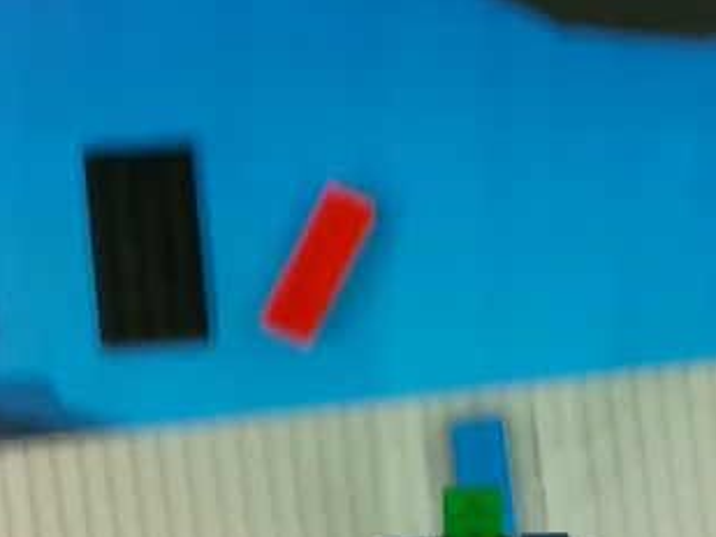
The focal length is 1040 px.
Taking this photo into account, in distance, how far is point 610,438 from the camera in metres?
0.316

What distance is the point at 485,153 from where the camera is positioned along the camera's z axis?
1.048 ft

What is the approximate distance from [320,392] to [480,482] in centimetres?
5.7

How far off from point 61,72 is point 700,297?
8.17 inches

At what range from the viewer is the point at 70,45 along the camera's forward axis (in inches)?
13.15

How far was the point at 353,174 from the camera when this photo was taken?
1.064ft

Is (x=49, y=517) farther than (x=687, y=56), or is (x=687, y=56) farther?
(x=49, y=517)

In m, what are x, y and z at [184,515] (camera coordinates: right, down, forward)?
(-0.053, 0.076, 0.330)

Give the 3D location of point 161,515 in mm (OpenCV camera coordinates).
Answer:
(-60, 76, 331)

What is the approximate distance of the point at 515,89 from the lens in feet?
1.043

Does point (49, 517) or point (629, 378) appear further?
point (49, 517)

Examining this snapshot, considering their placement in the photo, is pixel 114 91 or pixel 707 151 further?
pixel 114 91

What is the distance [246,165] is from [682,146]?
134mm

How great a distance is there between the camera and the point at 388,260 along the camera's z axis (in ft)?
1.062

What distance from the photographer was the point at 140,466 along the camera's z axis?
333 millimetres

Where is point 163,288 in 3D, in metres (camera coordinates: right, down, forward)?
(-0.059, 0.006, 0.329)

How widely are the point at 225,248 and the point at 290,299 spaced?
0.091 feet

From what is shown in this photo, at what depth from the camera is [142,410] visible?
33.3 centimetres

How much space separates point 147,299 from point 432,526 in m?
0.111

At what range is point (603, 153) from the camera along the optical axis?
0.315m

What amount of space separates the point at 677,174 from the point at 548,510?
111mm
